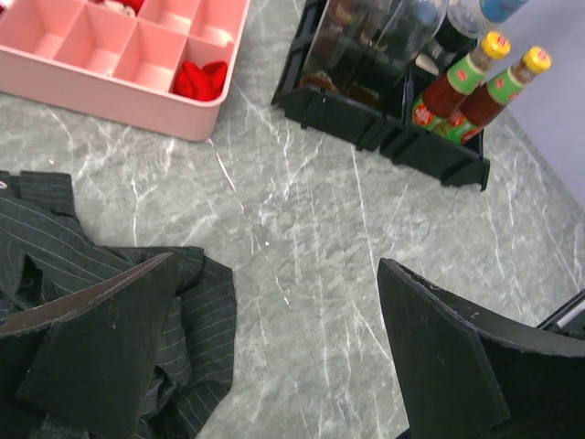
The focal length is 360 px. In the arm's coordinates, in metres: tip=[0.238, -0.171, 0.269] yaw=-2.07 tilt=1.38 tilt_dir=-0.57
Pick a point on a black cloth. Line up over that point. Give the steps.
Black cloth: pixel (49, 261)
Going straight down, the gripper lands at: (210, 347)
Error right in the picture ≈ -0.135 m
Error up in the picture ≈ 0.043 m
Picture right, in the arm's axes = (cos(yaw), sin(yaw)) = (cos(-2.07), sin(-2.07)) = (-0.479, -0.878)
Picture up, in the arm's axes = (-sin(yaw), cos(yaw)) = (0.878, -0.479)
Move = error right * picture right + error up * picture up = -0.135 * (-0.479, -0.878) + 0.043 * (0.878, -0.479) = (0.102, 0.098) m
Target = tip + move = (0.238, -0.171) + (0.102, 0.098) = (0.340, -0.073) m
Distance to move = sqrt(0.102^2 + 0.098^2) = 0.141 m
Lined up before the move (within 0.02 m)? 0.141 >= 0.02, so no
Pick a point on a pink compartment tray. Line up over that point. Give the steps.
Pink compartment tray: pixel (82, 57)
Going straight down, the gripper lands at: (210, 347)
Error right in the picture ≈ -0.196 m
Error up in the picture ≈ 0.327 m
Picture right, in the arm's axes = (cos(yaw), sin(yaw)) = (cos(-2.07), sin(-2.07)) = (-0.479, -0.878)
Picture up, in the arm's axes = (-sin(yaw), cos(yaw)) = (0.878, -0.479)
Move = error right * picture right + error up * picture up = -0.196 * (-0.479, -0.878) + 0.327 * (0.878, -0.479) = (0.381, 0.015) m
Target = tip + move = (0.238, -0.171) + (0.381, 0.015) = (0.619, -0.156) m
Distance to move = sqrt(0.381^2 + 0.015^2) = 0.381 m
Lined up before the move (within 0.02 m)? 0.381 >= 0.02, so no
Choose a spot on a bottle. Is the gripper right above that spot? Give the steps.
Bottle: pixel (441, 98)
Going straight down, the gripper lands at: (210, 347)
Error right in the picture ≈ 0.252 m
Error up in the picture ≈ 0.311 m
Picture right, in the arm's axes = (cos(yaw), sin(yaw)) = (cos(-2.07), sin(-2.07)) = (-0.479, -0.878)
Picture up, in the arm's axes = (-sin(yaw), cos(yaw)) = (0.878, -0.479)
Move = error right * picture right + error up * picture up = 0.252 * (-0.479, -0.878) + 0.311 * (0.878, -0.479) = (0.152, -0.370) m
Target = tip + move = (0.238, -0.171) + (0.152, -0.370) = (0.390, -0.541) m
Distance to move = sqrt(0.152^2 + (-0.370)^2) = 0.400 m
Lined up (within 0.02 m)? 0.400 >= 0.02, so no
